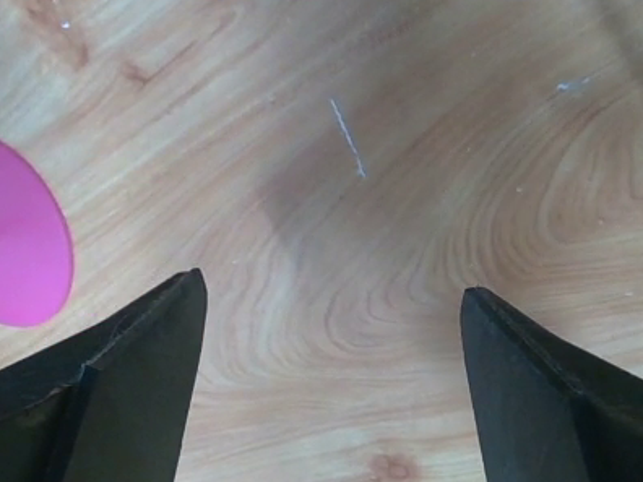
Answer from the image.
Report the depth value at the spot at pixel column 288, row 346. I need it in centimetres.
19.6 centimetres

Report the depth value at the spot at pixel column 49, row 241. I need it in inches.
8.5 inches

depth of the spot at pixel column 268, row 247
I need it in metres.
0.185 metres

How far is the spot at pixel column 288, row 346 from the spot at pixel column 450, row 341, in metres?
0.051 metres

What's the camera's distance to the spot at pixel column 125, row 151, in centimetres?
19.2 centimetres

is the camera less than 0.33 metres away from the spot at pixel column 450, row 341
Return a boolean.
true

